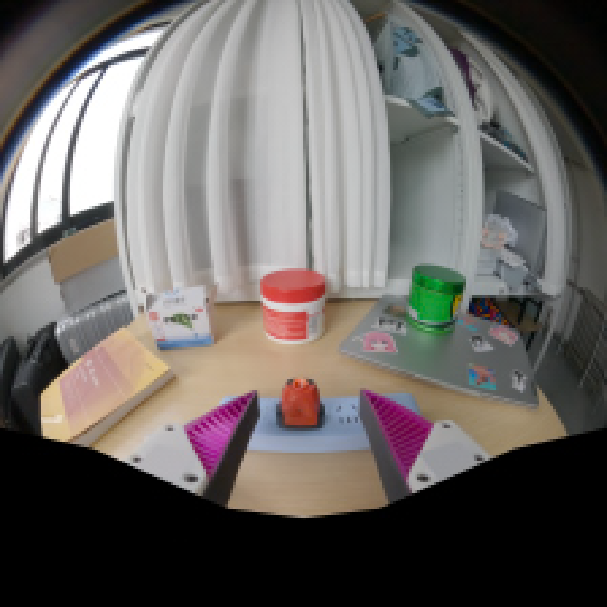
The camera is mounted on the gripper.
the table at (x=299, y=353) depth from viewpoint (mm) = 328
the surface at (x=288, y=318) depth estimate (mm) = 326
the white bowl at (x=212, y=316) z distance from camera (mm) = Not in view.
